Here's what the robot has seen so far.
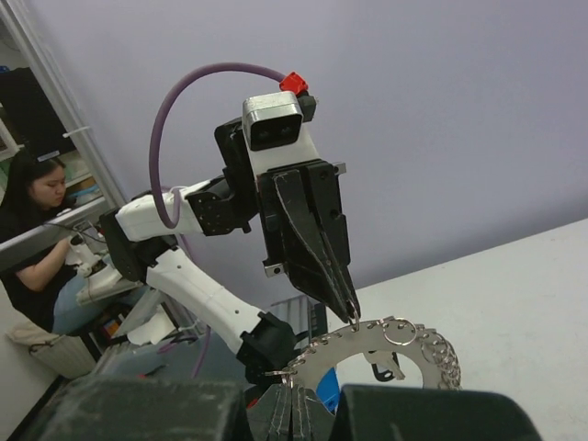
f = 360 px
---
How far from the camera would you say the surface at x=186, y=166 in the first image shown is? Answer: approx. 76.0 cm
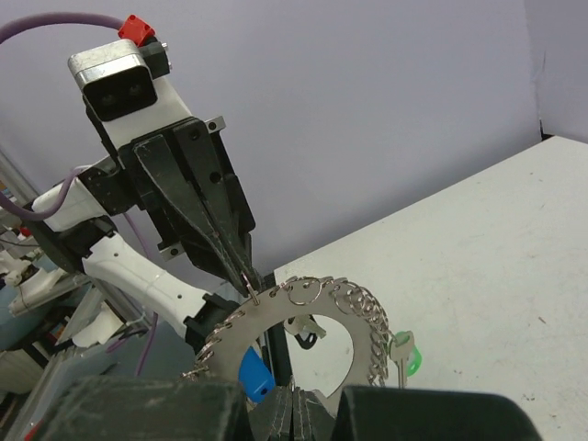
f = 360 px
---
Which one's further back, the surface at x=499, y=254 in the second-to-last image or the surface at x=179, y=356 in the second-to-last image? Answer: the surface at x=179, y=356 in the second-to-last image
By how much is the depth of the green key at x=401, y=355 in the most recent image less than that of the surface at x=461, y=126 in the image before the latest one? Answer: 46.3 cm
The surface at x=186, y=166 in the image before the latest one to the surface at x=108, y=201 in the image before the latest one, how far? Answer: approx. 19.2 cm
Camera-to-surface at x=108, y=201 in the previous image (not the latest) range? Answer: approx. 78.0 cm
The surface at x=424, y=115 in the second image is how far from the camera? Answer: approx. 75.2 cm
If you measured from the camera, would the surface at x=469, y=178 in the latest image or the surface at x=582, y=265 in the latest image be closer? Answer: the surface at x=582, y=265 in the latest image
